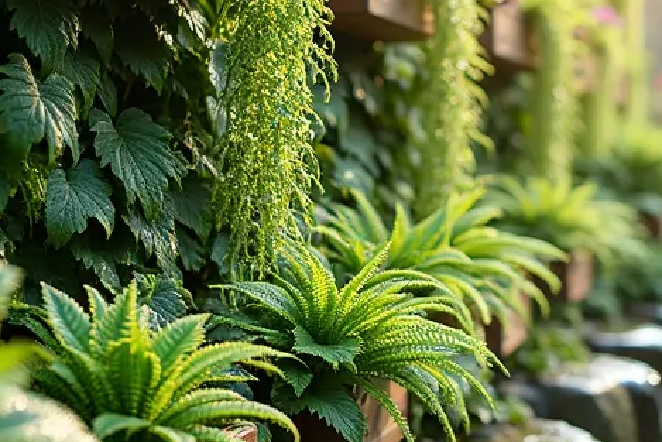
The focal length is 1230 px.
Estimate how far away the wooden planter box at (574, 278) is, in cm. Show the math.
Endpoints: (577, 249), (576, 302)
Physical size ≈ 28.5 cm
Apparent size = √((577 − 576)² + (302 − 249)²) = 53 px
Distance = focal length × physical size ÷ apparent size = 1230 × 28.5 ÷ 53 = 661.4 cm
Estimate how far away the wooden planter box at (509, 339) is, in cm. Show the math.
Endpoints: (522, 317), (491, 350)
Physical size ≈ 18.2 cm
Apparent size = √((522 − 491)² + (350 − 317)²) = 45 px
Distance = focal length × physical size ÷ apparent size = 1230 × 18.2 ÷ 45 = 497.5 cm
